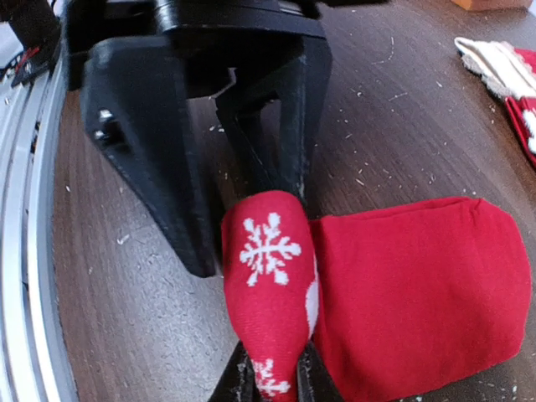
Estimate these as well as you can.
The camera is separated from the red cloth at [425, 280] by 4 inches.
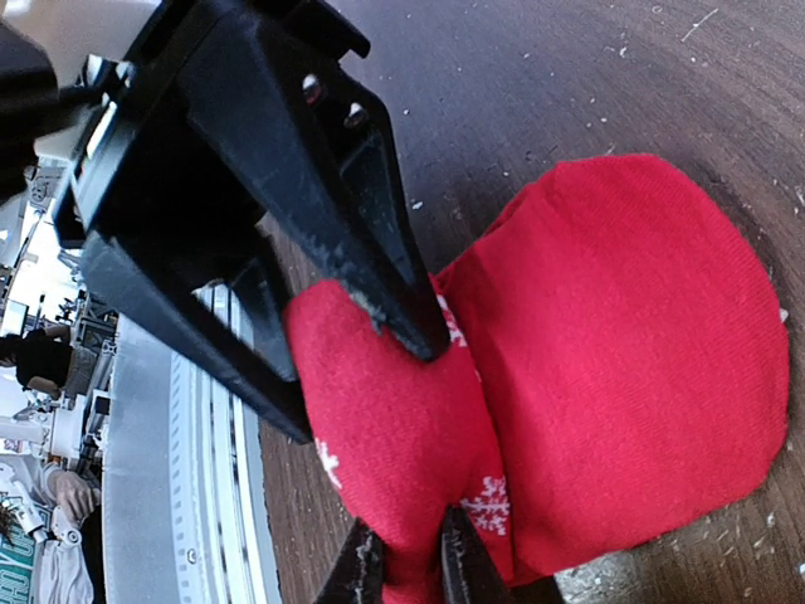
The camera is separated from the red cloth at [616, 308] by 3 inches.
